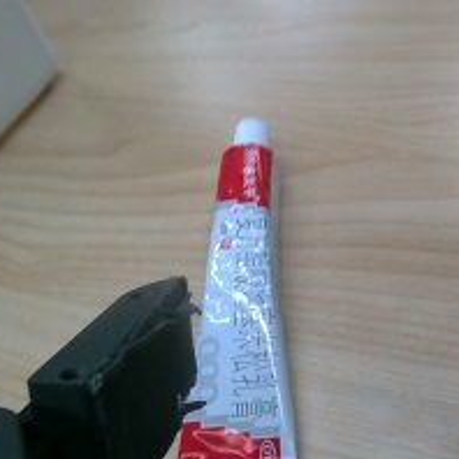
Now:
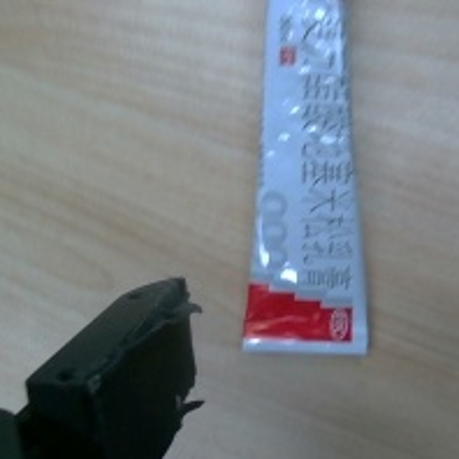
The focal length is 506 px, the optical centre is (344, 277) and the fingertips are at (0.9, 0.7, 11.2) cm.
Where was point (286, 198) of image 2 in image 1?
[219, 340]
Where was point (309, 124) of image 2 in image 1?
[239, 284]
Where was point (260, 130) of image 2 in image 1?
[202, 295]
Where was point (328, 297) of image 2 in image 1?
[255, 428]
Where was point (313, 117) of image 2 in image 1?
[243, 279]
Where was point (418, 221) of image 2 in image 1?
[342, 361]
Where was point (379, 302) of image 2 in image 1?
[307, 438]
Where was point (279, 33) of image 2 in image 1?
[220, 231]
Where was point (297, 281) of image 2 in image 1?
[227, 414]
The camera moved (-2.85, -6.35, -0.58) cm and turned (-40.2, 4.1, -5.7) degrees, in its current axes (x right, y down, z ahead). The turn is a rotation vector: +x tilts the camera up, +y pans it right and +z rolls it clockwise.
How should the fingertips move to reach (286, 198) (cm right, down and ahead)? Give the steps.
Same point in image 1: (219, 340)
Lens distortion: small
With the camera's turn undone = (219, 340) rotated by (40.2, -4.1, 5.7) degrees = (163, -76)
Disparity in y = -76 - 198 = -274 px
Pixels from centre = -76 - 277 = -353 px
Depth = (focal length · move down - pixels from centre · move ahead) / disparity = (506 · (-6.35) - (-353) · (-0.58)) / (-274) = (-3213.1 - 204.74) / (-274) = -3417.84 / (-274) = 12.5 cm
Right of the camera = (x - centre x) · depth / focal length = (286 - 344) · 12.5 / 506 = -1.4 cm
Down from the camera = (y - centre y) · depth / focal length = (198 - 277) · 12.5 / 506 = -2.0 cm
From the fingertips = (right, down, depth) - fingertips = (-1.4, -2.0, 12.5) - (0.9, 0.7, 11.2) = (-2.3, -2.7, 1.3) cm
Between the fingers? no
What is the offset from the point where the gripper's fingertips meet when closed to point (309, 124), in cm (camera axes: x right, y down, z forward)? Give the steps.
Same point in image 1: (239, 284)
Lens distortion: small
With the camera's turn undone = (239, 284) rotated by (40.2, -4.1, 5.7) degrees = (182, -162)
Disparity in y = -162 - 124 = -286 px
Pixels from centre = -162 - 277 = -439 px
Depth = (focal length · move down - pixels from centre · move ahead) / disparity = (506 · (-6.35) - (-439) · (-0.58)) / (-286) = (-3213.1 - 254.62) / (-286) = -3467.72 / (-286) = 12.1 cm
Right of the camera = (x - centre x) · depth / focal length = (309 - 344) · 12.1 / 506 = -0.8 cm
Down from the camera = (y - centre y) · depth / focal length = (124 - 277) · 12.1 / 506 = -3.7 cm
From the fingertips = (right, down, depth) - fingertips = (-0.8, -3.7, 12.1) - (0.9, 0.7, 11.2) = (-1.7, -4.4, 0.9) cm
Between the fingers? no
